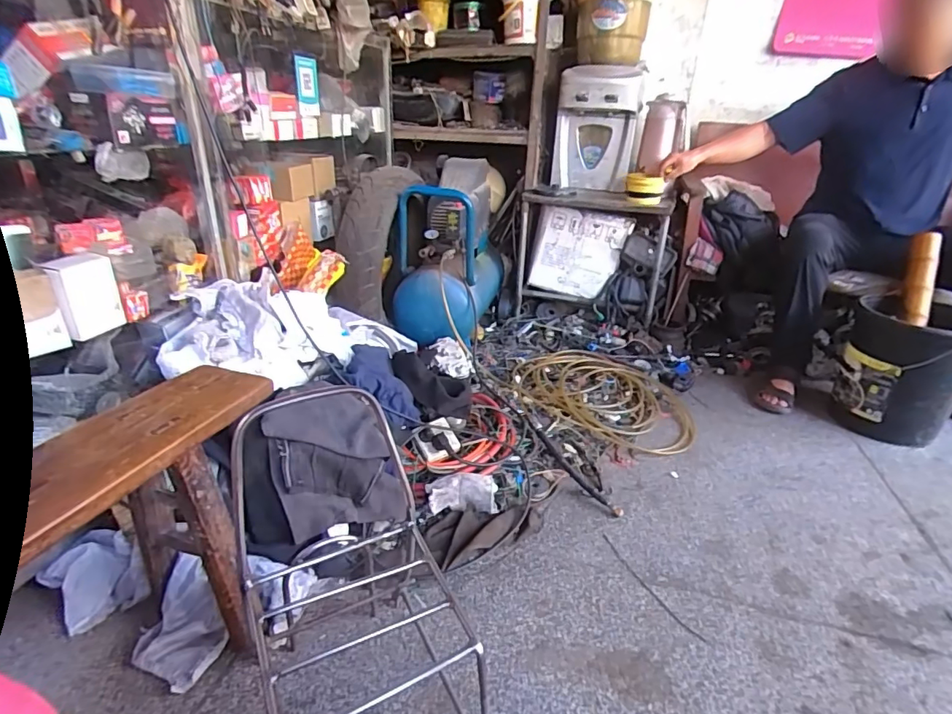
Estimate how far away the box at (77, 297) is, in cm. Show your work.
Endpoints: (69, 255), (104, 334)
Real size ≈ 14.6 cm
Size in pixels = √((104 − 69)² + (334 − 255)²) = 86 px
Focal length ≈ 510 px
Distance = focal length × real size / size in pixels = 510 × 14.6 / 86 = 86.6 cm
